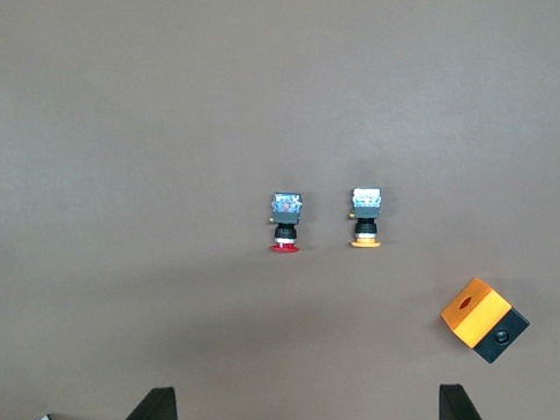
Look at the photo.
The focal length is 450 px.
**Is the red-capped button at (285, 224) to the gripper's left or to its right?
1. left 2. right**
1. left

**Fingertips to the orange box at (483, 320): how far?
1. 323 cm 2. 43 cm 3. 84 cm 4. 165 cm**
2. 43 cm

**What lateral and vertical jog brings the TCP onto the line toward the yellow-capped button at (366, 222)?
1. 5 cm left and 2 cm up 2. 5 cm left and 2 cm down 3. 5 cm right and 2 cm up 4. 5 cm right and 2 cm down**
3. 5 cm right and 2 cm up

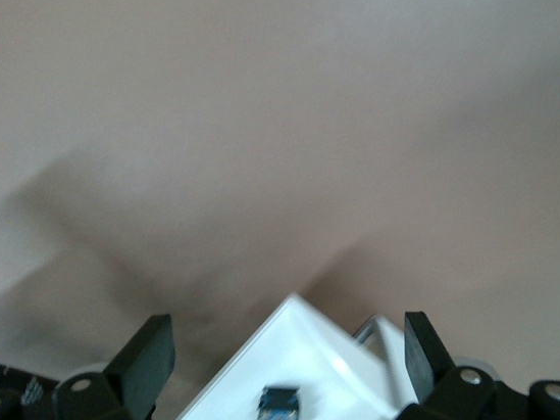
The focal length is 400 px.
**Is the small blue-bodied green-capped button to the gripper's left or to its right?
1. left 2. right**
1. left

